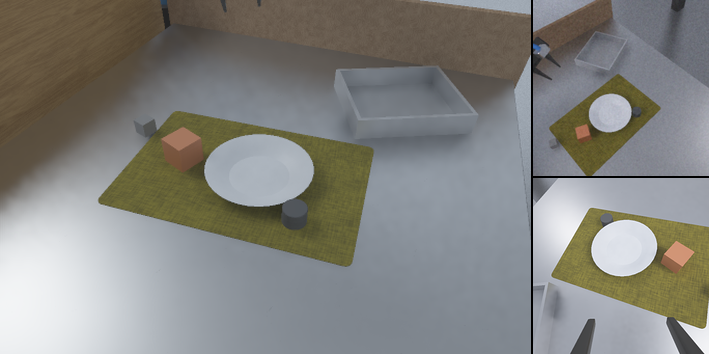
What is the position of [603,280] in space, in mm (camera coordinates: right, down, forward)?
(-45, 37, 328)

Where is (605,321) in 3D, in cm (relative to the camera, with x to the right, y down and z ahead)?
(-3.6, 12.7, 28.8)

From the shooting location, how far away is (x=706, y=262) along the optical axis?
314 mm

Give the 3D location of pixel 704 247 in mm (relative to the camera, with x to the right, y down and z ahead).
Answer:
(221, -49, 332)

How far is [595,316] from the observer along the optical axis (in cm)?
29.5

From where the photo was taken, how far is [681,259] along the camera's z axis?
276 mm

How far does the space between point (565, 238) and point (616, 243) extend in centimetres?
17.1

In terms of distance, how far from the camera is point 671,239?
0.353m

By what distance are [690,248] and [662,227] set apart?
10.0 cm

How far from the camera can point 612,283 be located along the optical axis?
0.321m

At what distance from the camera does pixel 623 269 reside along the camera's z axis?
321 millimetres

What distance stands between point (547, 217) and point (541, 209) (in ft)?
0.171

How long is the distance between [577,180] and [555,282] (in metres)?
0.439

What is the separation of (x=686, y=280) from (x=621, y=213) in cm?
28.5

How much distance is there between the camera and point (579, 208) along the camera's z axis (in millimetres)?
451

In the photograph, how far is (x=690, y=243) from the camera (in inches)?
13.44

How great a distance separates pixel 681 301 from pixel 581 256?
28.6 cm

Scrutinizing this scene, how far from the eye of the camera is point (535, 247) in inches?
15.87
